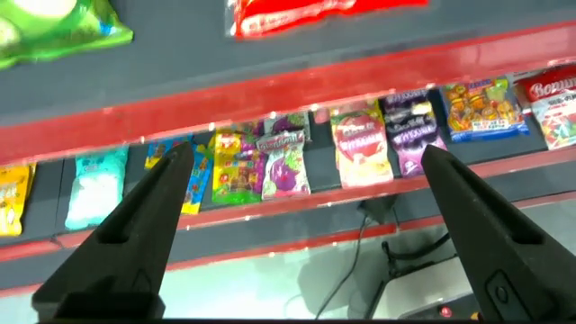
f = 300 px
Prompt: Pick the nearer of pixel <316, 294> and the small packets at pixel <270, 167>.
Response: the small packets at pixel <270, 167>

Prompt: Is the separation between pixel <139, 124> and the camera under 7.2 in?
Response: no

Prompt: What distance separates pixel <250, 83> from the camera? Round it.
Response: approximately 10 in

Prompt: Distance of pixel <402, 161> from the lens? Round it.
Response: approximately 25 in

